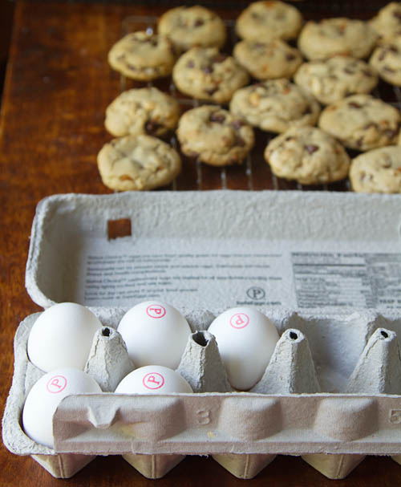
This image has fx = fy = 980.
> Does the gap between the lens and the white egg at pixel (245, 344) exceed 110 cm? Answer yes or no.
No
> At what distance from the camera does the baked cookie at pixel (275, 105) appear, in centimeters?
81.2 cm
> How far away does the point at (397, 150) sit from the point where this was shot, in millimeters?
783 mm
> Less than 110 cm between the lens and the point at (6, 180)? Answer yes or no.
Yes
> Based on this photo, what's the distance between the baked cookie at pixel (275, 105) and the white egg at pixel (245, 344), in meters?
0.292 m
